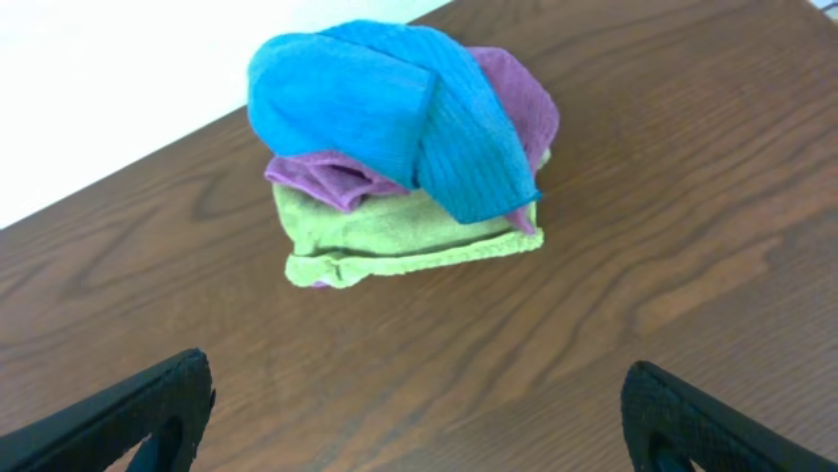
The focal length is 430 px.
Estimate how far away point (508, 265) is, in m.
0.32
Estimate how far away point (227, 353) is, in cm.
33.7
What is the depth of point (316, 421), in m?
0.31
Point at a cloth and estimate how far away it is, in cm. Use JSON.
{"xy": [371, 89], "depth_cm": 25.3}
